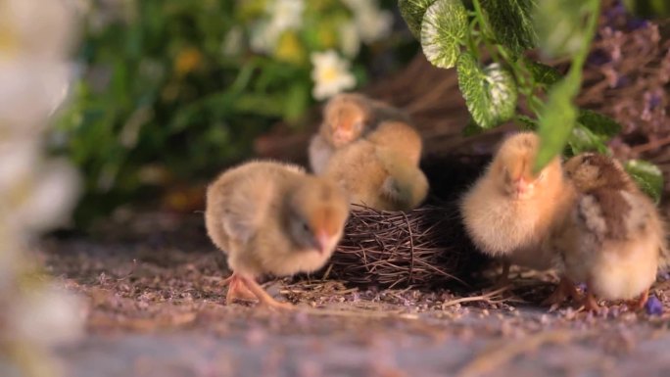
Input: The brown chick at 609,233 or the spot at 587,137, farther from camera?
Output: The spot at 587,137
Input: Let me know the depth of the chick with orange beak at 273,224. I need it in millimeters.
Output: 576 mm
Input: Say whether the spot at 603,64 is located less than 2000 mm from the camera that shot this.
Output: Yes
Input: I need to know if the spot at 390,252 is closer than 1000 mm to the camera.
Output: Yes
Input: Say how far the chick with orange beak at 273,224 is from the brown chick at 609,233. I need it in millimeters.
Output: 176 mm
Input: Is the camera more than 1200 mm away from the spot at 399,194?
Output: No
